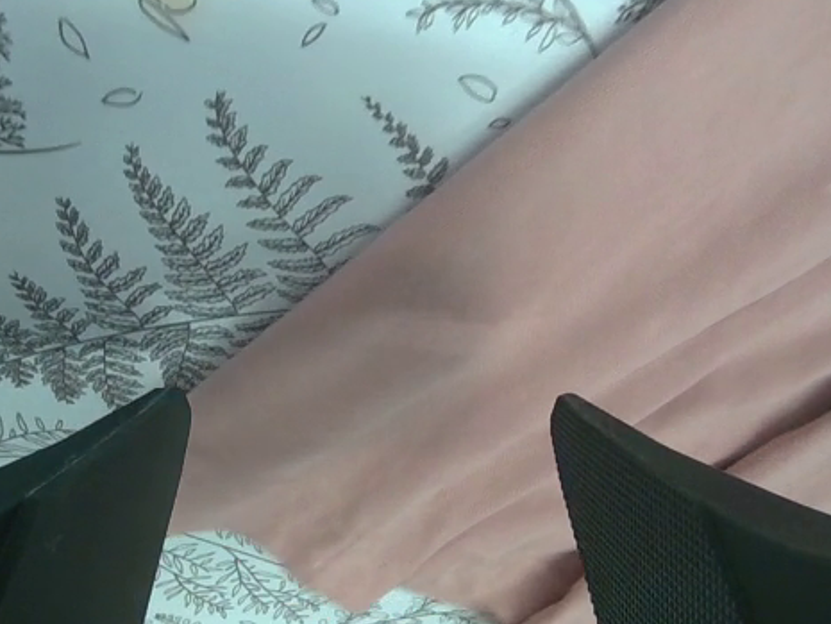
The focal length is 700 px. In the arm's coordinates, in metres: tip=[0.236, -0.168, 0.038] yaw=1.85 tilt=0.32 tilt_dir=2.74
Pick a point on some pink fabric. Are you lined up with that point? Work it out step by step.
Pink fabric: at (703, 245)
Where the gripper would land: (347, 351)
Offset right in the image ≈ 0.085 m
Offset up in the image ≈ 0.020 m
Image right, in the arm's axes = (cos(yaw), sin(yaw)) = (cos(1.85), sin(1.85)) = (-0.276, 0.961)
Image up, in the arm's axes = (-sin(yaw), cos(yaw)) = (-0.961, -0.276)
Move = offset right · image right + offset up · image up = 0.085 · (-0.276, 0.961) + 0.020 · (-0.961, -0.276) = (-0.043, 0.076) m
Goal = tip + move = (0.236, -0.168) + (-0.043, 0.076) = (0.193, -0.092) m
Distance to move = √((-0.043)² + 0.076²) = 0.087 m
Lined up (within 0.02 m)? 0.087 ≥ 0.02, so no
